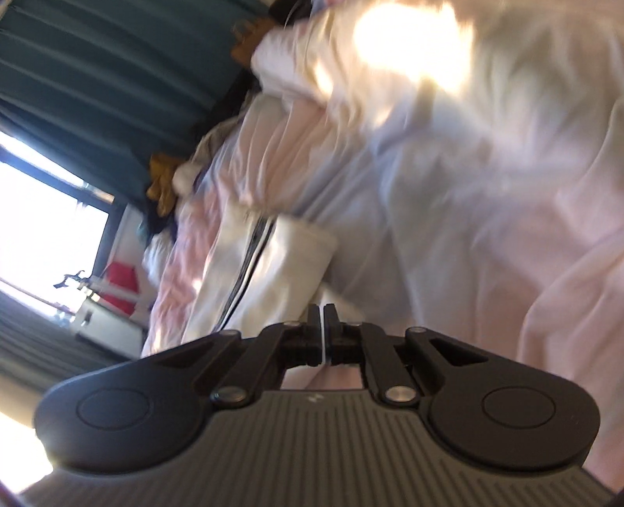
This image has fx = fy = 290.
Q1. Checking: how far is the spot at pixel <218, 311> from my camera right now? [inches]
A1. approximately 15.4 in

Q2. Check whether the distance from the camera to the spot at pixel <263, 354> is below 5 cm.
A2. nope

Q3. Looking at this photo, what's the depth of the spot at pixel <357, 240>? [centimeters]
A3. approximately 24.4 cm

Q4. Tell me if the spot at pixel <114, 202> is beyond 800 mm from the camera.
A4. yep

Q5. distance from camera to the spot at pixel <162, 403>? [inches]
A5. approximately 1.9 in

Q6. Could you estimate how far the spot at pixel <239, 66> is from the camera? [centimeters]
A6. approximately 142.3 cm

